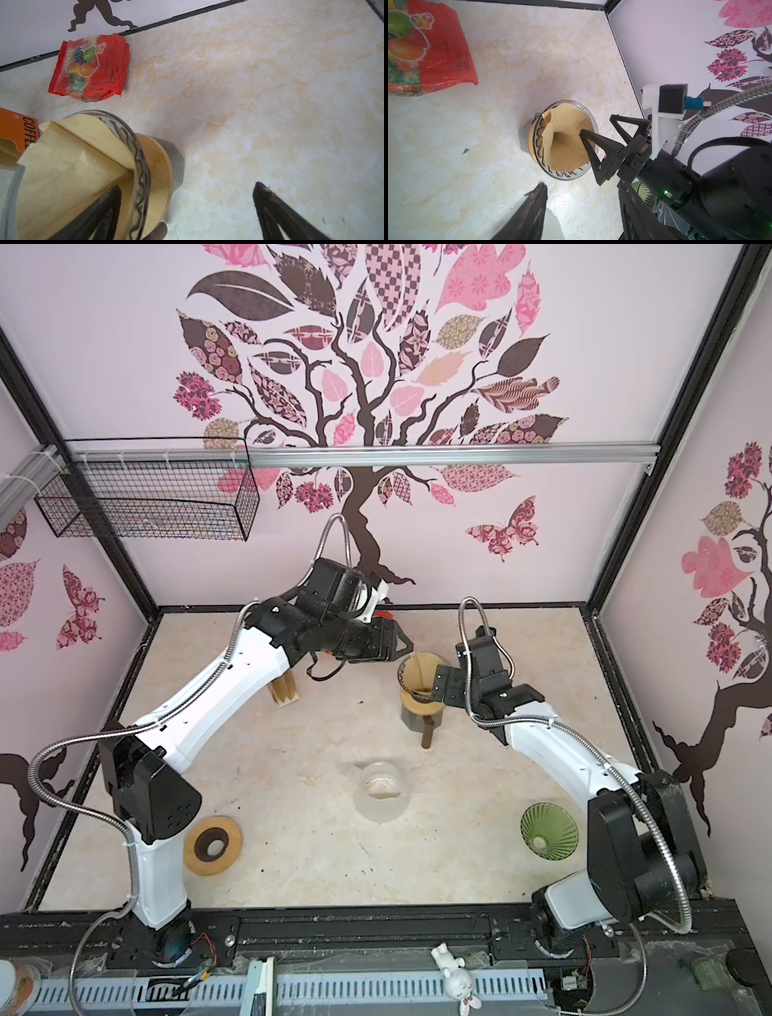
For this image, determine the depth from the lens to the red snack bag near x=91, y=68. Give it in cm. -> 29.5 cm
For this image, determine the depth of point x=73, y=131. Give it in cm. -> 10.7 cm
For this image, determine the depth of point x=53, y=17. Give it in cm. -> 35.6 cm
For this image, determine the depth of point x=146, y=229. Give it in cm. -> 12.4 cm
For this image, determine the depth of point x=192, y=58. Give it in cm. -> 30.2 cm
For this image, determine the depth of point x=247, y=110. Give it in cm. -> 24.3 cm
